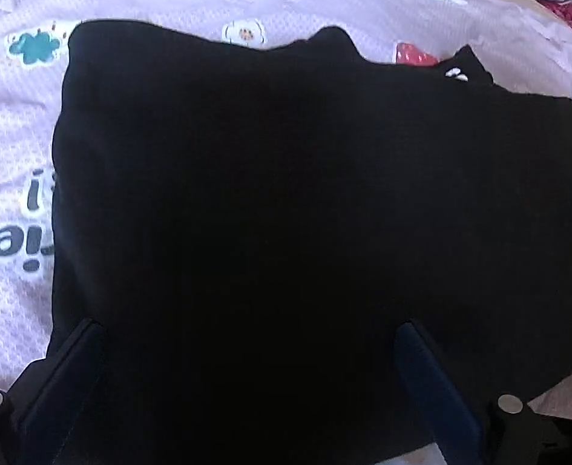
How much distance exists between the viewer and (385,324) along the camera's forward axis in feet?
0.435

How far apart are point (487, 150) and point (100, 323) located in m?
0.228

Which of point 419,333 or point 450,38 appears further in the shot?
point 450,38

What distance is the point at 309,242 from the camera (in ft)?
0.467

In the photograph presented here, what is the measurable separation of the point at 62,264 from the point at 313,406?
0.101 metres

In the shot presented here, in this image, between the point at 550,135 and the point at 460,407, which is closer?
the point at 460,407

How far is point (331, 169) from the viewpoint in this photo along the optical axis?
16.6 cm

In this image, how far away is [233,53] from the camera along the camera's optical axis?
18.4cm

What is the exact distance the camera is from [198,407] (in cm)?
10.3

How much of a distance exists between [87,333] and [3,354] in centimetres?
5.3

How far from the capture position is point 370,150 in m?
0.180

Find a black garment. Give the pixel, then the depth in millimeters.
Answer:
(310, 227), 146 millimeters

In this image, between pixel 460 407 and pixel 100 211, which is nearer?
pixel 460 407

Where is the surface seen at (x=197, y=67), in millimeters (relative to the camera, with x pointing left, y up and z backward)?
(42, 80, -165)

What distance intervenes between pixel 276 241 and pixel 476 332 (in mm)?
95

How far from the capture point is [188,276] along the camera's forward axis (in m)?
0.122

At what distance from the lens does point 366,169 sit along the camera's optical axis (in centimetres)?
17.2

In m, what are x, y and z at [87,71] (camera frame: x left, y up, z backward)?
(0.089, 0.074, -0.141)
